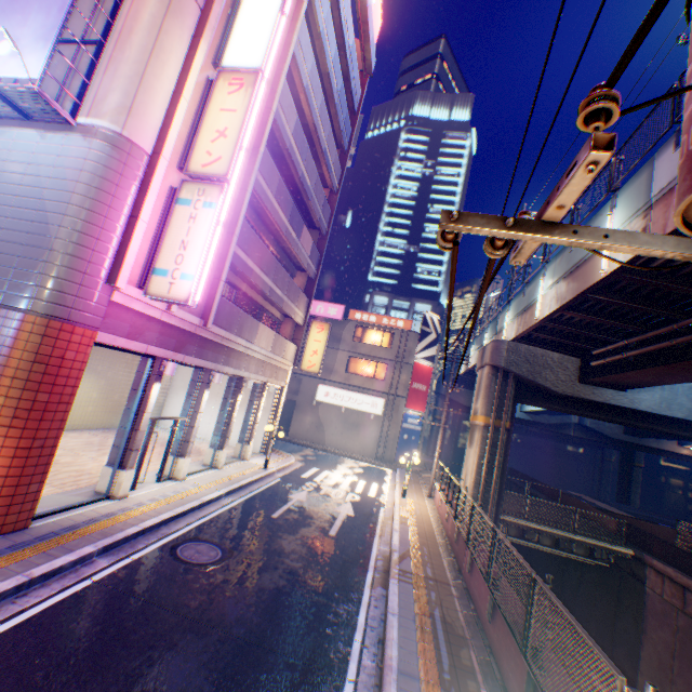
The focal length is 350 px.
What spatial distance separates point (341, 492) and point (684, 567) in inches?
612

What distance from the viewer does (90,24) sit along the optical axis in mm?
7977

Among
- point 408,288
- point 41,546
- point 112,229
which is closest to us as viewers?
point 41,546

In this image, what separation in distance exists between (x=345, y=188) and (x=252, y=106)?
6216cm

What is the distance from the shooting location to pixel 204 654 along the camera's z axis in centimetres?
554

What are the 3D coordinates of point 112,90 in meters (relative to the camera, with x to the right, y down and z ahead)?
(-5.49, -6.02, 8.15)

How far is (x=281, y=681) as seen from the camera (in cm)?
536

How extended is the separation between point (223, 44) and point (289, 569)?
14848 millimetres

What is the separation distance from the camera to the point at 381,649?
658cm

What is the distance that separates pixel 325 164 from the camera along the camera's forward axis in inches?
822

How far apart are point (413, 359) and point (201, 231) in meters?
24.8

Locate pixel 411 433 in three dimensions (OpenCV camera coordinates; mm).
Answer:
(5893, 7842, 31172)

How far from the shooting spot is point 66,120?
26.6 feet

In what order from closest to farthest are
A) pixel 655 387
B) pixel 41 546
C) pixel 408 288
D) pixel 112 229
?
pixel 41 546 → pixel 112 229 → pixel 655 387 → pixel 408 288

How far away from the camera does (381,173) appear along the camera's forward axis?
218ft

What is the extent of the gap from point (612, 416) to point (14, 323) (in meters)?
24.1

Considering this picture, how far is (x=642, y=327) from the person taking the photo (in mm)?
12656

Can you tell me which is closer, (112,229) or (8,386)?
(8,386)

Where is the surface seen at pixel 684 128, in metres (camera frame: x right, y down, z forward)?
(1.89, -1.22, 1.93)

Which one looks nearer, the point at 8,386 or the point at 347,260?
the point at 8,386

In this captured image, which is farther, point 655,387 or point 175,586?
point 655,387

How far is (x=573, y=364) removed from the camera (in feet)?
58.0

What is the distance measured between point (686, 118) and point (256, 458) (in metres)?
20.2
